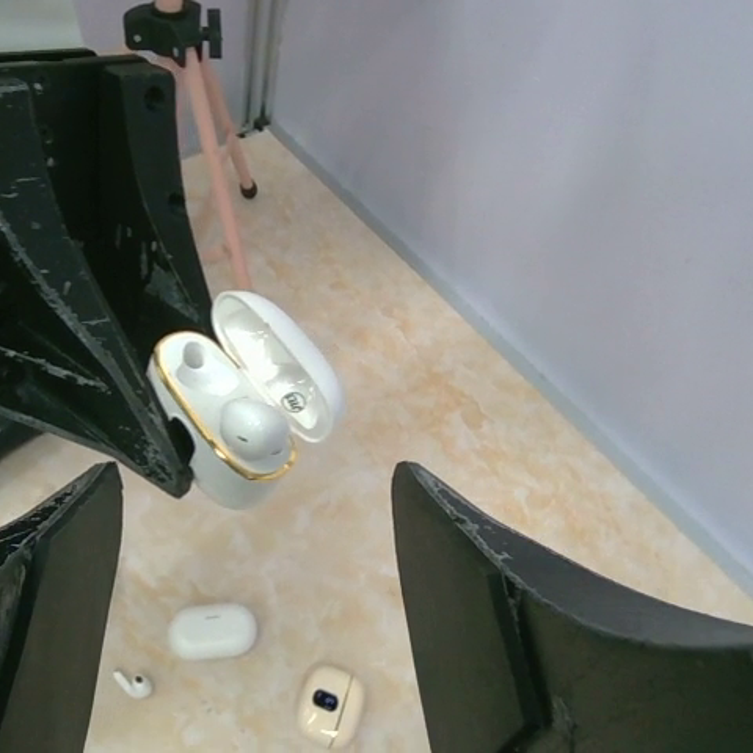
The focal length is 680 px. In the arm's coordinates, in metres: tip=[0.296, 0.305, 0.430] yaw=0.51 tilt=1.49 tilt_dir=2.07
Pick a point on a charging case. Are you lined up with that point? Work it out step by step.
Charging case: pixel (264, 367)
Spot straight below the gripper: (194, 747)
Gap right in the image ~ 0.004 m
Gap up in the image ~ 0.048 m
Image right, in the arm's axes = (cos(yaw), sin(yaw)) = (cos(0.51), sin(0.51)) = (0.873, 0.488)
Image up, in the arm's axes = (-sin(yaw), cos(yaw)) = (-0.488, 0.873)
Move = gap right * image right + gap up * image up = 0.004 * (0.873, 0.488) + 0.048 * (-0.488, 0.873) = (-0.020, 0.044) m
Target = tip + move = (0.296, 0.305) + (-0.020, 0.044) = (0.276, 0.349) m
Length of the move = sqrt((-0.020)**2 + 0.044**2) = 0.048 m
Lined up (within 0.02 m)? 0.048 >= 0.02, so no
